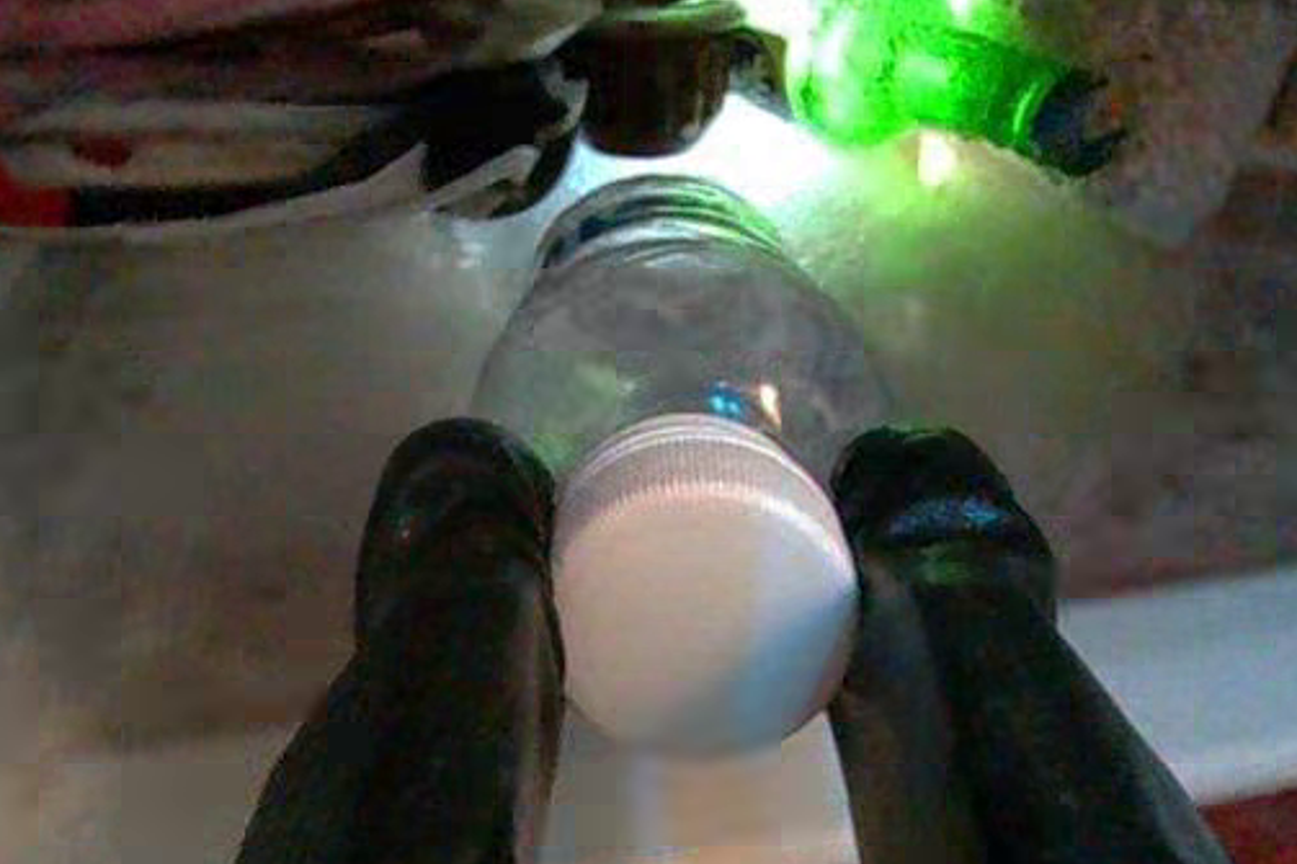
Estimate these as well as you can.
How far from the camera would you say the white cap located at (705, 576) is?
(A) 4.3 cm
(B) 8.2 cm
B
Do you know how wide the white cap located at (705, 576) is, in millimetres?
24 mm.
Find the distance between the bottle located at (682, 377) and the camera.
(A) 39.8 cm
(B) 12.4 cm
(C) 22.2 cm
B
